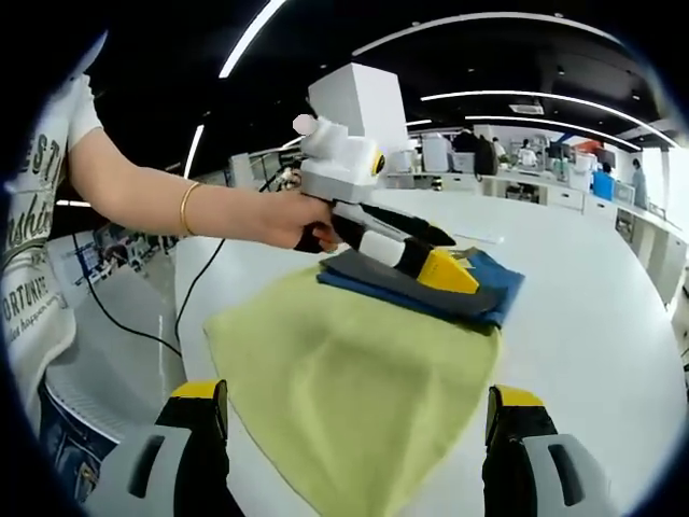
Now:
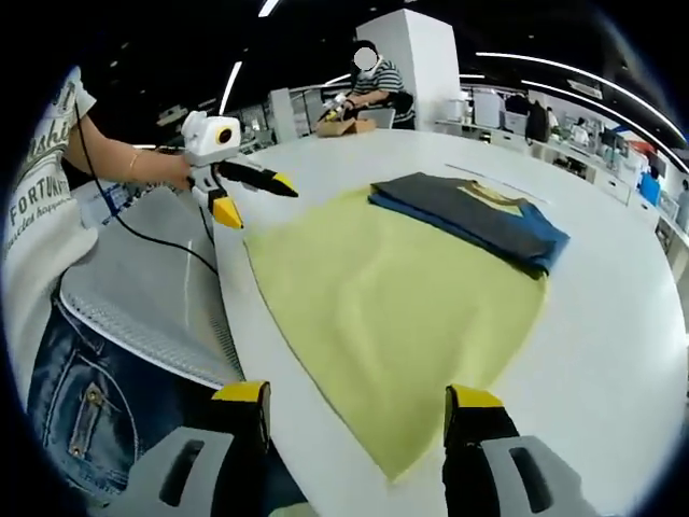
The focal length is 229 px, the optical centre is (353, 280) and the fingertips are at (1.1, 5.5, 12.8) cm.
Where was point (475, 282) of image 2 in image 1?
[421, 355]
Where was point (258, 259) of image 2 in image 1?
[217, 347]
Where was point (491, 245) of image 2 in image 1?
[438, 309]
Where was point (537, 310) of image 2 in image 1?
[490, 370]
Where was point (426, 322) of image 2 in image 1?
[374, 403]
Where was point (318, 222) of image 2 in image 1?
[270, 307]
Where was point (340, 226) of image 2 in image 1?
[290, 310]
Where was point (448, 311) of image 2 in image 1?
[395, 389]
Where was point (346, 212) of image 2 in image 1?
[296, 293]
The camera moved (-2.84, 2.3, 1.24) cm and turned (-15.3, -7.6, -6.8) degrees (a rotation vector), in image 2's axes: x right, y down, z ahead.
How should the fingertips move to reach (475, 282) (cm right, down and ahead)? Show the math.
Match in image 1: (421, 355)
Lens distortion: too large to triangulate
Depth by eye ≈ 19.9 cm
Right of the camera ≈ 11.7 cm
Down from the camera ≈ 0.2 cm
From the fingertips = (right, down, depth) - fingertips = (11.7, 0.2, 19.9) - (1.1, 5.5, 12.8) = (10.6, -5.3, 7.1) cm
Is that point where the fingertips would close? no
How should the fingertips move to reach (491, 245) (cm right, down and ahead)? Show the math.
Match in image 1: (438, 309)
Lens distortion: too large to triangulate
Depth by eye ≈ 24.0 cm
Right of the camera ≈ 16.7 cm
Down from the camera ≈ -4.3 cm
From the fingertips = (right, down, depth) - fingertips = (16.7, -4.3, 24.0) - (1.1, 5.5, 12.8) = (15.6, -9.8, 11.2) cm
Is that point where the fingertips would close? no
